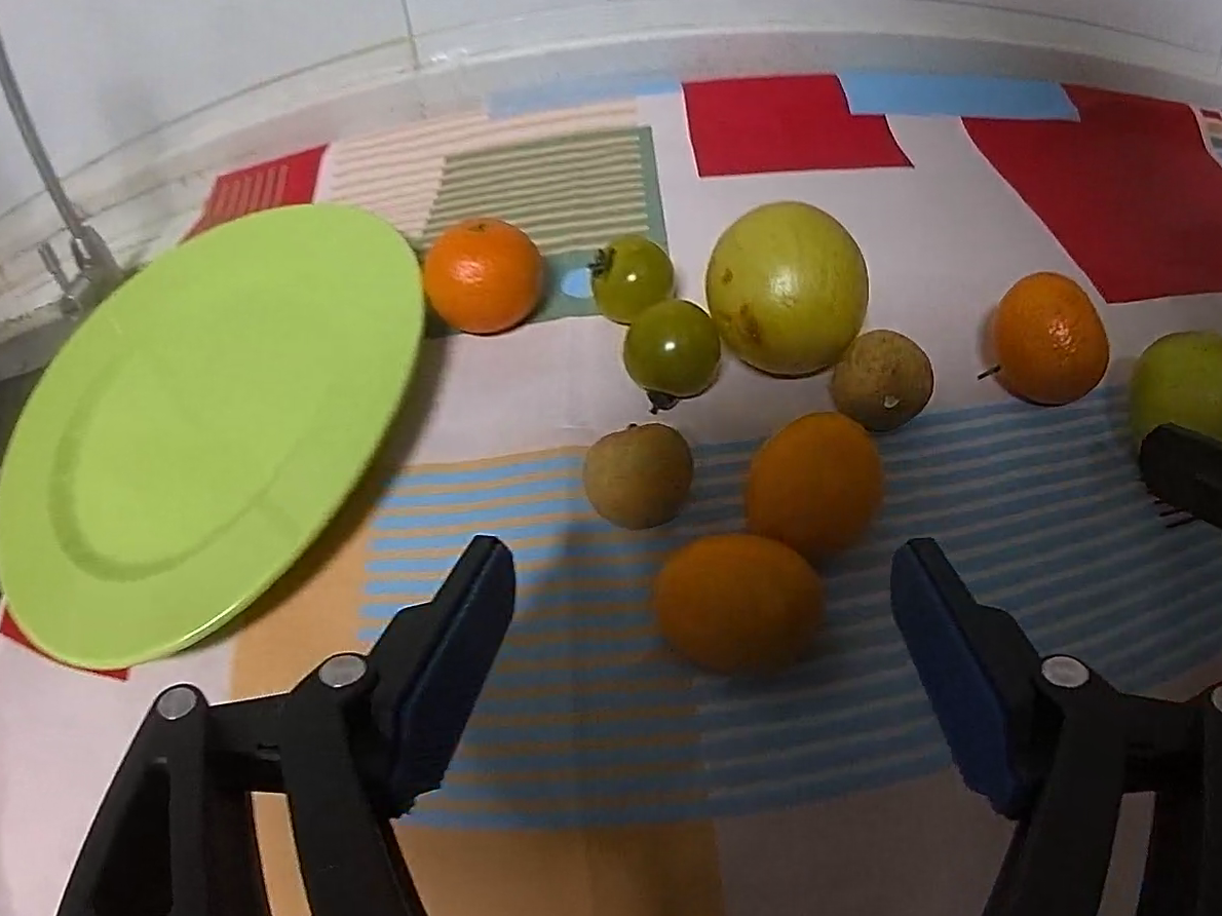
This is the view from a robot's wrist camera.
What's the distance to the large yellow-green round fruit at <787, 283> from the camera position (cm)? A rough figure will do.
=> Approximately 17 centimetres.
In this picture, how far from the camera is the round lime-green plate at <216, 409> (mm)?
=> About 183 millimetres.
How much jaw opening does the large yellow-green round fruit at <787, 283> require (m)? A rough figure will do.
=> About 0.05 metres.
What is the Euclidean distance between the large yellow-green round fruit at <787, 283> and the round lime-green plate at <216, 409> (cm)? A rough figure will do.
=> Looks like 21 centimetres.
